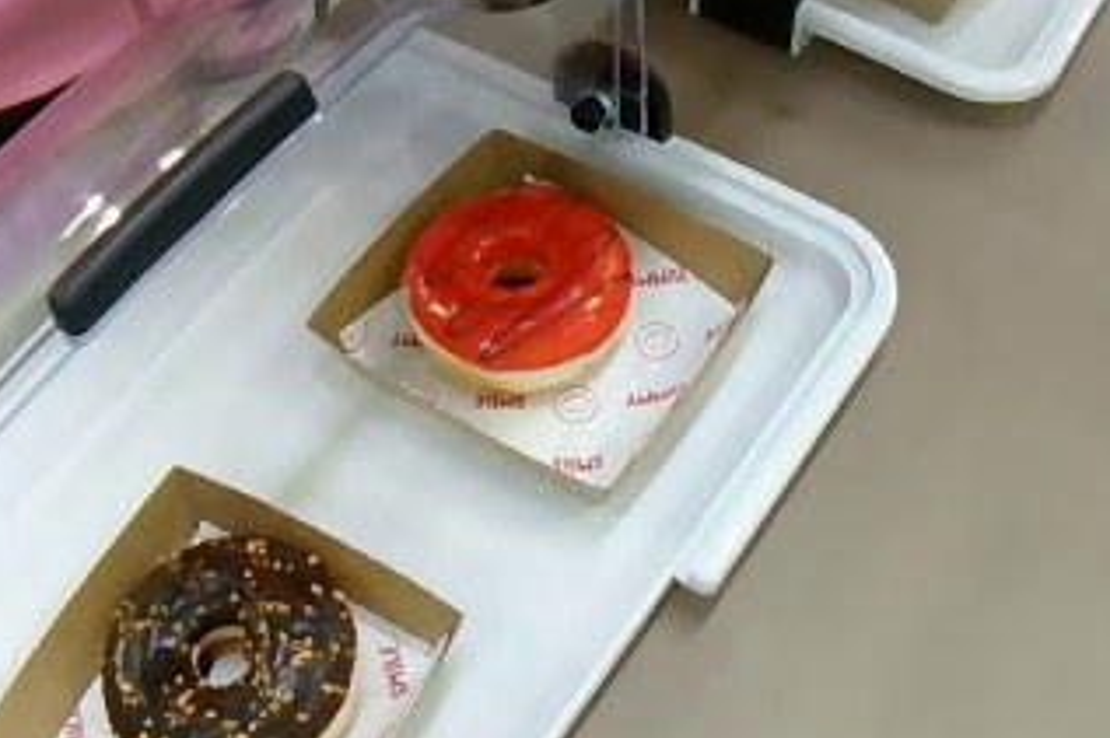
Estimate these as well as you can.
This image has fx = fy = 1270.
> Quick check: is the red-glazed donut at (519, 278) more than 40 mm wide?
yes
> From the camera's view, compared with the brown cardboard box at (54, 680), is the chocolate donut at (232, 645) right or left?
right
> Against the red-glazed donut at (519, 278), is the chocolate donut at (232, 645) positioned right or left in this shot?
left
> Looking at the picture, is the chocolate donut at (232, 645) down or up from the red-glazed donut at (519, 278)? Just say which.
down
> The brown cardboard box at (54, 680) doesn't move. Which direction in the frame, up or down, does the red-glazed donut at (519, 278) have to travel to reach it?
down
